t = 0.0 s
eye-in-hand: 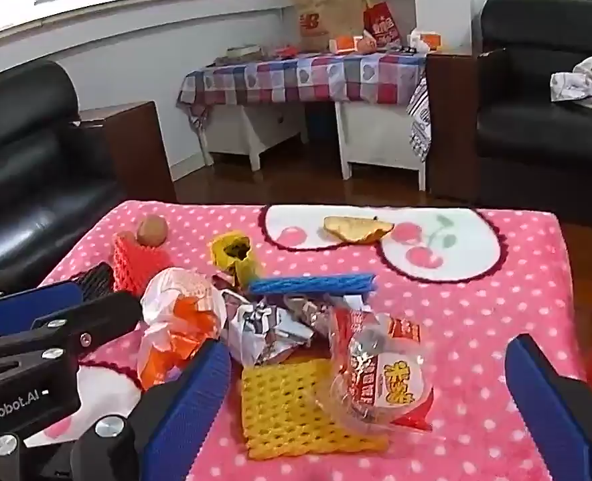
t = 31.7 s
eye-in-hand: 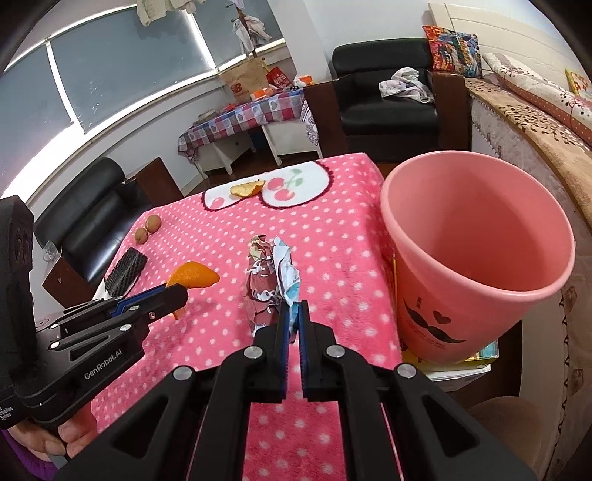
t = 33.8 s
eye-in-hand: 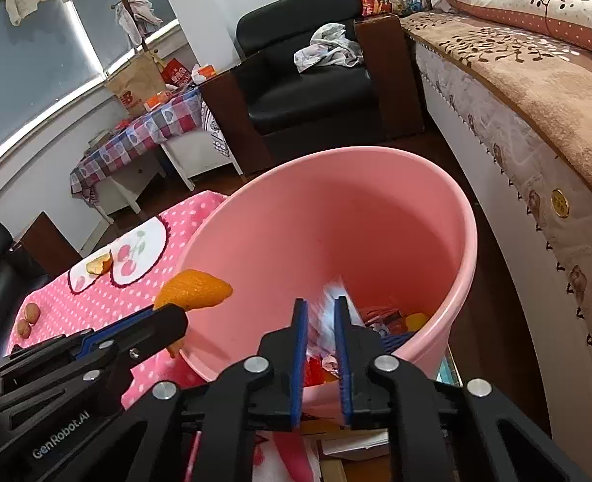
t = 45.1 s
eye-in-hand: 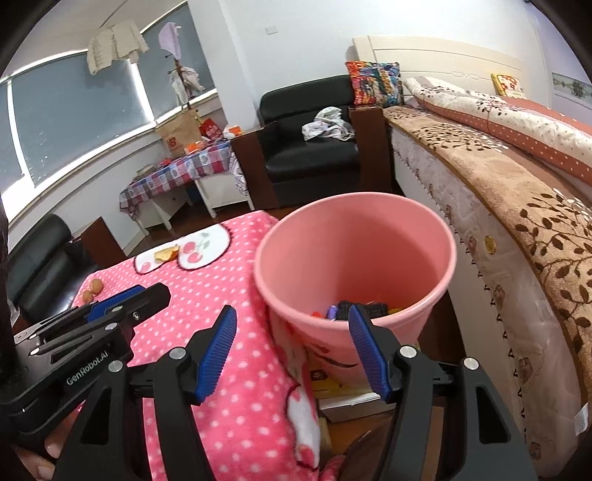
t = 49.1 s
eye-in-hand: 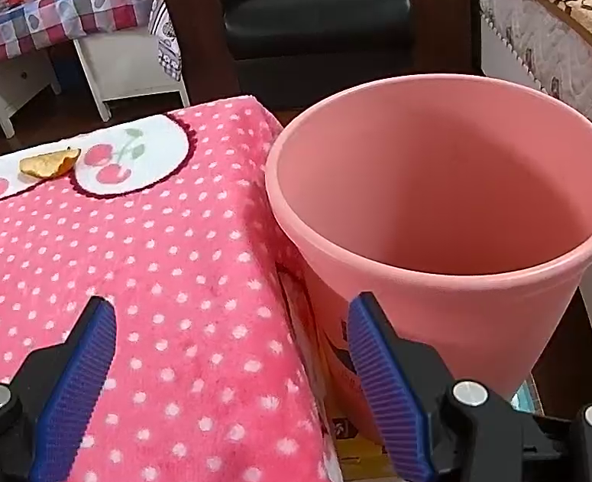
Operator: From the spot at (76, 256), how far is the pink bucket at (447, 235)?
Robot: 1.0 ft
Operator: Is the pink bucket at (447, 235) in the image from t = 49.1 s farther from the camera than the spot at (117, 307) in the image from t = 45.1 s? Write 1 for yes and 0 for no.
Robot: 1
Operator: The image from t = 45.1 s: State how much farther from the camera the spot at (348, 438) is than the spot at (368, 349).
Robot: 1.1 ft
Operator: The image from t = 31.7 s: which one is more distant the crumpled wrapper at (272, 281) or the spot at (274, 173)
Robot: the spot at (274, 173)
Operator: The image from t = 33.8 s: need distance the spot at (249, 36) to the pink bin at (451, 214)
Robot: 5.6 ft
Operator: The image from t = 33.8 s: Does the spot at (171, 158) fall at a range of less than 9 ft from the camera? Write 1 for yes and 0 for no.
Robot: 1
